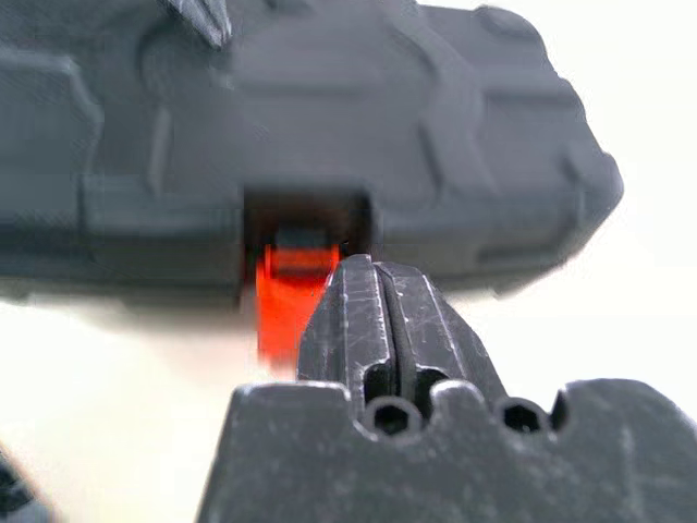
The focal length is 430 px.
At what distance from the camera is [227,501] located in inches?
1.58

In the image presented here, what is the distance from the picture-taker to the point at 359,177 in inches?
4.70

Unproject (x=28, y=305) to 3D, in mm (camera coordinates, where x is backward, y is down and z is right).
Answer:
(-134, 15, -99)

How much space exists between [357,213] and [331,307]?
53mm

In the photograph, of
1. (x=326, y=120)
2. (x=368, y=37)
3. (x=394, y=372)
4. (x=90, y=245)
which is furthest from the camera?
(x=368, y=37)

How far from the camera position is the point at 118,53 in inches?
5.27

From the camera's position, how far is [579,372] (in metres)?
0.157

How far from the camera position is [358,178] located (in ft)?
0.390

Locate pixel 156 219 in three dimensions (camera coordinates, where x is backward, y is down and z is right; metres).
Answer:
(-0.105, -0.010, -0.046)

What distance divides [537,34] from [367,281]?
16.6cm

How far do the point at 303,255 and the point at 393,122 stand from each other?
0.052 m

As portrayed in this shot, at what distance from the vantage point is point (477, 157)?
0.437ft

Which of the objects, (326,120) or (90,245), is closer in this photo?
(90,245)

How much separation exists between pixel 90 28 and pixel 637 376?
0.228 meters

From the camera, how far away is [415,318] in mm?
69

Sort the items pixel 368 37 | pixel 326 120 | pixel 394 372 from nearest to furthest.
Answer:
pixel 394 372, pixel 326 120, pixel 368 37

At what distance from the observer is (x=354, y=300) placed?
0.073m

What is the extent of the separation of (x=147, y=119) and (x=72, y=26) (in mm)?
50

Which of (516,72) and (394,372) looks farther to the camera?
(516,72)

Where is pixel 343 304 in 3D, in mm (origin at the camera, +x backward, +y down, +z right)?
(-72, 8, 0)

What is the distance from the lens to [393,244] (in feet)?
0.386

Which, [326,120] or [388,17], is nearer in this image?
[326,120]

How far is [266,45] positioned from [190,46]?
0.025 meters
